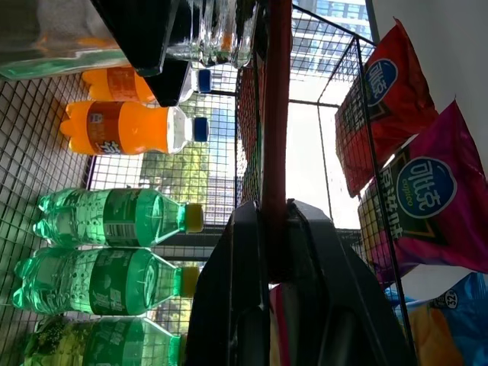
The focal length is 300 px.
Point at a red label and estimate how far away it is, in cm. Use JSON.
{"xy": [102, 118], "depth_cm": 31.4}
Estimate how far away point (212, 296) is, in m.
0.062
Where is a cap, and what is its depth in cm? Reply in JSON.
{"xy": [200, 123], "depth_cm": 34.6}
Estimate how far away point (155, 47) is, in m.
0.068
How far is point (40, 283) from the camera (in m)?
0.257
